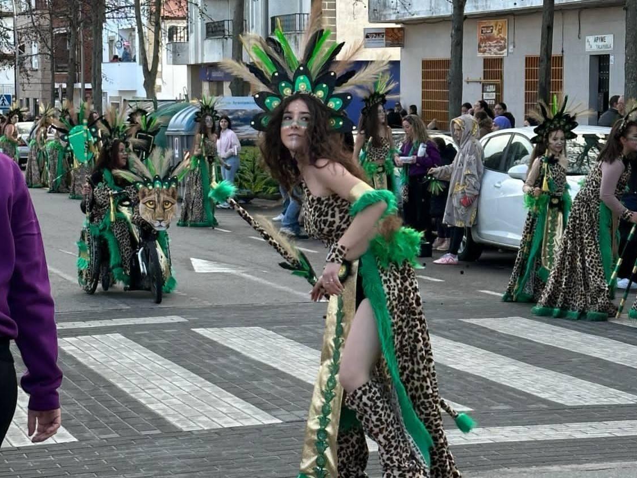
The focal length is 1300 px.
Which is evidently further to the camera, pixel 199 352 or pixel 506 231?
pixel 506 231

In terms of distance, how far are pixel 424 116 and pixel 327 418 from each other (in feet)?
121

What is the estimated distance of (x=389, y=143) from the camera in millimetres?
16107

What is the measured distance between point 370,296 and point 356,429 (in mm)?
625

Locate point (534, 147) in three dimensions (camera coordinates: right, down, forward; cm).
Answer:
(224, -95, 1347)

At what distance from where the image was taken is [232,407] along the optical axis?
800 centimetres

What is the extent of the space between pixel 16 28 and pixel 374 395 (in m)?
72.9

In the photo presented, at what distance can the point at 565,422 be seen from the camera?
7.70 meters

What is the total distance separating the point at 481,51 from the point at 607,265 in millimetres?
25884

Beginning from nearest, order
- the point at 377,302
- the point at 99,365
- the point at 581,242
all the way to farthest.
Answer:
1. the point at 377,302
2. the point at 99,365
3. the point at 581,242

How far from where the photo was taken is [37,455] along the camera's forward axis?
6.89 metres

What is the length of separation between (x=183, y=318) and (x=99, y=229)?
2.05m

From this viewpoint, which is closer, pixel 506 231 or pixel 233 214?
pixel 506 231

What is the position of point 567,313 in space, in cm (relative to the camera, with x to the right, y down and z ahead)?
(226, 68, 1181)

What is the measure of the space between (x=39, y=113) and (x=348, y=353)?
30209 millimetres

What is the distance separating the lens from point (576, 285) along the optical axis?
38.5 feet

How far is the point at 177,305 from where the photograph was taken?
12.6 m

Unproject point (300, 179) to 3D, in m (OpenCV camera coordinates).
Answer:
(-0.08, -0.26, 5.75)

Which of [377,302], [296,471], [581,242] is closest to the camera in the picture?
[377,302]

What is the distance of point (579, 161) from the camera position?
14.7 meters

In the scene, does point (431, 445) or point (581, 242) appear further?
point (581, 242)

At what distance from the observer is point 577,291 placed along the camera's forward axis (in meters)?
11.7

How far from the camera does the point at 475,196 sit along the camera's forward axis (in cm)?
1561
